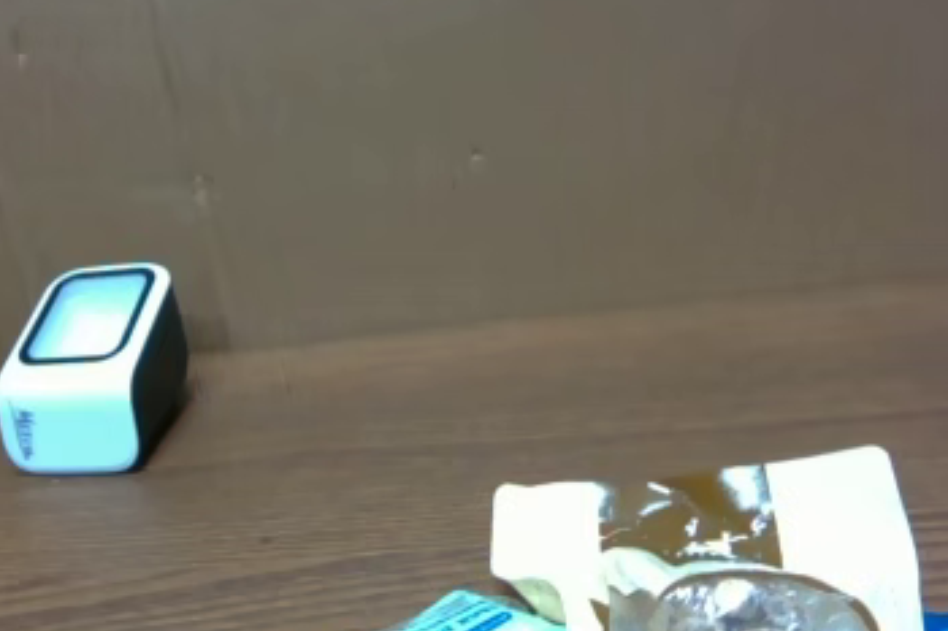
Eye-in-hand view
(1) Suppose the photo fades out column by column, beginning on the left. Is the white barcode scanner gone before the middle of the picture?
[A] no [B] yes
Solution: B
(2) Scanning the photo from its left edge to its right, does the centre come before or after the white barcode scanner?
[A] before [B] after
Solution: B
